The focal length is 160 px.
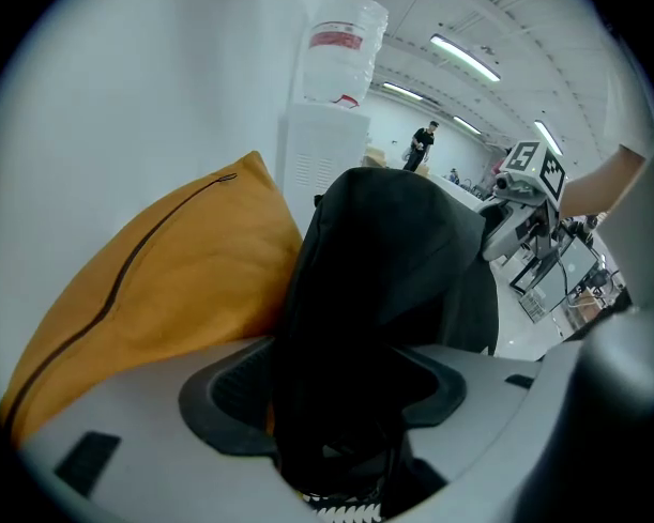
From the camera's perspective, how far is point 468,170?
15.825ft

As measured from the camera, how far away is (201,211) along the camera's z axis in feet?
0.345

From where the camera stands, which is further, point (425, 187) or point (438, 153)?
point (438, 153)

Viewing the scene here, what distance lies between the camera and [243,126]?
0.310 m

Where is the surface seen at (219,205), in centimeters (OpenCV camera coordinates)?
(-8.8, -4.5, 11.5)

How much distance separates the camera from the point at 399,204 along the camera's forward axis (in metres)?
0.076

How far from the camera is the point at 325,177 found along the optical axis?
59.7cm

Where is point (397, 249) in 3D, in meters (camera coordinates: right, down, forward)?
(0.035, -0.006, 0.076)

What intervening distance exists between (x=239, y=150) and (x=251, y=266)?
0.405 m

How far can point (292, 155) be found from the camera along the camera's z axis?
0.544 meters

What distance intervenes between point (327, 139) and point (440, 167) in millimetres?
7128

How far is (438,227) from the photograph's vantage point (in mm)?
70

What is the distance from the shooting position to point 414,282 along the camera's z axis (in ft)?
0.228

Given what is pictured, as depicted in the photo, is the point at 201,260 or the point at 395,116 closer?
the point at 201,260

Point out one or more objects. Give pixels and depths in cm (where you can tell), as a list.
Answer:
- backpack [383, 265]: 7.7 cm
- white water dispenser [324, 145]

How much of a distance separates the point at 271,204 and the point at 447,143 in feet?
25.442

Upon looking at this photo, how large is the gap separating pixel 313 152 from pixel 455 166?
296.98 inches

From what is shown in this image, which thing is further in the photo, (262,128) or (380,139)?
(380,139)
